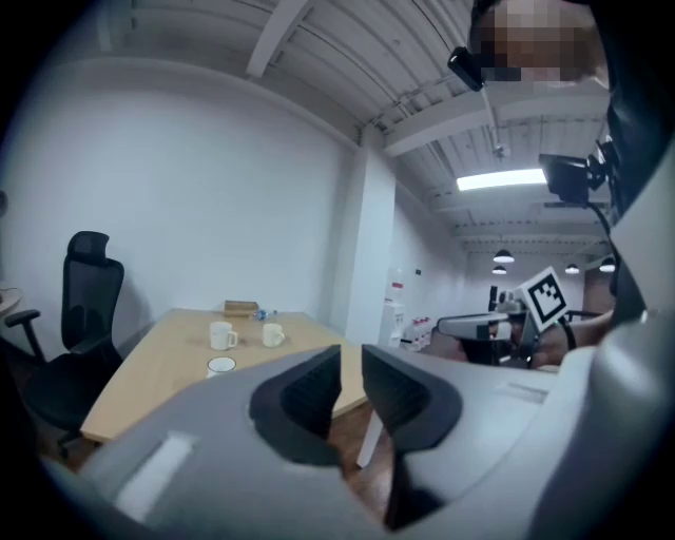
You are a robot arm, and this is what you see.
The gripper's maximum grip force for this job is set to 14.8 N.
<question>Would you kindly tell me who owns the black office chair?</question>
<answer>I can't tell who owns the chair from a photo.</answer>
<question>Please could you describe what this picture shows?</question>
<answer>A wide-angle view past a gripper's dark jaws shows an office with white mugs on a light wooden table, a black office chair to the left, and a person on the right holding a device with a black-and-white square marker.</answer>
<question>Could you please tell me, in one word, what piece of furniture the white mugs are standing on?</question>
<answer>Table</answer>
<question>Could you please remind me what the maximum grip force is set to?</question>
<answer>It's 14.8 N.</answer>
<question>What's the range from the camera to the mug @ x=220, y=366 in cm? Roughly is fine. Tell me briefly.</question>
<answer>The mug @ x=220, y=366 sits about 32 cm away.</answer>
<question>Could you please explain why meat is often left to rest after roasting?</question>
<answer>Resting lets the juices settle back through the meat, so less runs out when it is carved.</answer>
